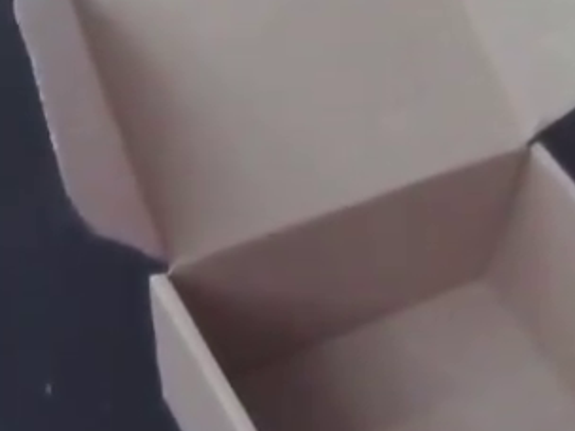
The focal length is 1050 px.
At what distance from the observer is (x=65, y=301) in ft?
1.556

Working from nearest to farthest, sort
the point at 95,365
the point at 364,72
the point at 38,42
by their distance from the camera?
the point at 38,42 < the point at 364,72 < the point at 95,365

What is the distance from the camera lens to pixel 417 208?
41.7cm

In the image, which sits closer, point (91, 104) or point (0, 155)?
point (91, 104)

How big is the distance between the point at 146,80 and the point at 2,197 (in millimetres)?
161

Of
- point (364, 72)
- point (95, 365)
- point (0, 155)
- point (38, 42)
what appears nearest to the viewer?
point (38, 42)

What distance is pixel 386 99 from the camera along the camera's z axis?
408 mm

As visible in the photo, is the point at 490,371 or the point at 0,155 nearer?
the point at 490,371

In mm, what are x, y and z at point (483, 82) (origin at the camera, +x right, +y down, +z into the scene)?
(80, -55, 418)

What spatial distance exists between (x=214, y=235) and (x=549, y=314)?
0.528 feet

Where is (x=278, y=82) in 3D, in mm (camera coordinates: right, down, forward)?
(-3, -52, 400)

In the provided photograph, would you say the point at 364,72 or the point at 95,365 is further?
the point at 95,365

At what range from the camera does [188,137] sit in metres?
0.386

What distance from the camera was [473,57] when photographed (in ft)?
1.376

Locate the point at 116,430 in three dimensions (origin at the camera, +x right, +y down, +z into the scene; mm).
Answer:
(-73, 90, 431)

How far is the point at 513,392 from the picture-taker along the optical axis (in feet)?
1.475

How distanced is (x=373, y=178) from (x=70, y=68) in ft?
0.410

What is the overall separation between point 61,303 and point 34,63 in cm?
17.0

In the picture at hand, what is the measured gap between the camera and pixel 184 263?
0.375 metres

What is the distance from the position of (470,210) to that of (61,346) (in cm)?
18.9

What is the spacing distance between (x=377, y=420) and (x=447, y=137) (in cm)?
12.4

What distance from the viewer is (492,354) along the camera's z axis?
0.462 metres

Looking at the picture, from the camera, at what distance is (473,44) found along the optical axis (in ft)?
1.381
